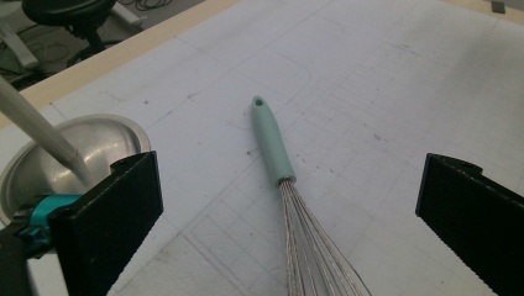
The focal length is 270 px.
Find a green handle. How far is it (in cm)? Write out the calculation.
Position in the image: (266, 128)
Edges: (258, 144), (280, 136)
Span in the image = √((280 - 258)² + (144 - 136)²) = 23 px
Actual span ≈ 2.5 cm
Depth = focal length · actual span / span in the image = 270 · 2.5 / 23 = 29.3 cm
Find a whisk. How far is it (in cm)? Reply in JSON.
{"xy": [323, 274], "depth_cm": 21.8}
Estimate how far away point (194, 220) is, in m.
0.247
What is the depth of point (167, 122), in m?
0.319
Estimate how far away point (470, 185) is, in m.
0.071
